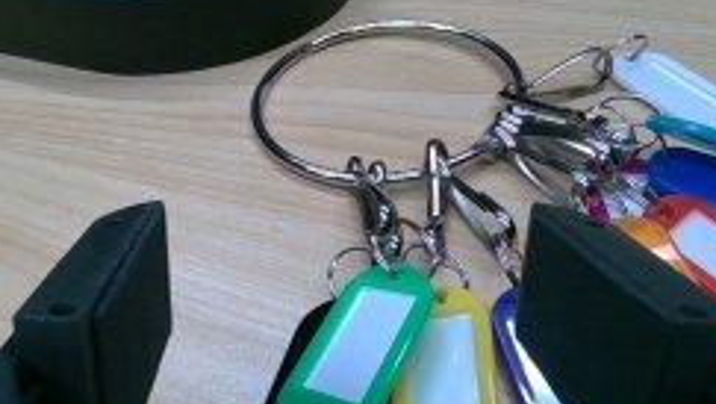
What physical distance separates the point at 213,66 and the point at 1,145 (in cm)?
7.7

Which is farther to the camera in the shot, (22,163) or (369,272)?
(22,163)

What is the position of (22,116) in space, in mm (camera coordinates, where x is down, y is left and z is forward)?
(-30, 115, 210)

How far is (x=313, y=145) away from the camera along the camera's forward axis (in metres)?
0.196

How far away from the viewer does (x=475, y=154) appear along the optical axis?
183 millimetres

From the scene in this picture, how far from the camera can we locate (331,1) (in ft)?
0.809

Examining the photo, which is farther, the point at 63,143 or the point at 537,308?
the point at 63,143

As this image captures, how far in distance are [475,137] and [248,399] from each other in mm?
105

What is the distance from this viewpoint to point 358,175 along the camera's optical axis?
17.6 cm

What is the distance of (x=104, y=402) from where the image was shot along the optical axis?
0.069 metres

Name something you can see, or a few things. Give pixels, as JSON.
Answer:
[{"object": "steel ring", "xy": [393, 95]}]

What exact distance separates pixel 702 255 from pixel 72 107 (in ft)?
0.630

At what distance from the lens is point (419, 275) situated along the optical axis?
14.3 centimetres

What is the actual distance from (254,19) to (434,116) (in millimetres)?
73

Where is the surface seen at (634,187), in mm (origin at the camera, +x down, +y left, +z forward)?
(-3, -69, 168)

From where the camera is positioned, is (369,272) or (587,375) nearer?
(587,375)

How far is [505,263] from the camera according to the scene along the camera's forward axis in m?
0.148

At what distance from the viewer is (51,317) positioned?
6.6cm
